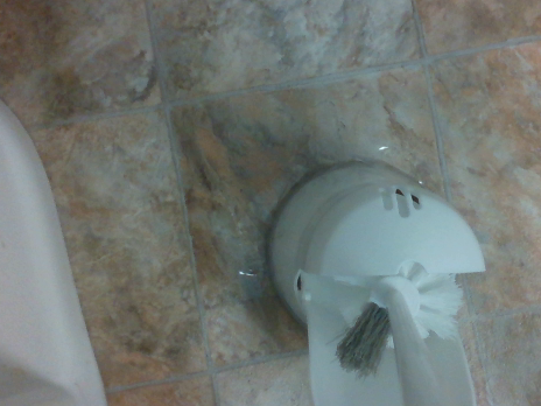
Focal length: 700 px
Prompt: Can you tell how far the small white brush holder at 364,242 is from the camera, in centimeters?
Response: ~34.6 centimeters

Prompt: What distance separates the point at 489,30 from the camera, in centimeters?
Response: ~52.2 centimeters

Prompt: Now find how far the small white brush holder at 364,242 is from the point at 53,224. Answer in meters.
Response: ~0.264 meters

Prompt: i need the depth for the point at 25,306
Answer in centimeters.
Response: ~50.5 centimeters

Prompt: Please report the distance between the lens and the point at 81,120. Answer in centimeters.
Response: ~52.7 centimeters

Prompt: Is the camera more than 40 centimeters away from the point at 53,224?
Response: Yes

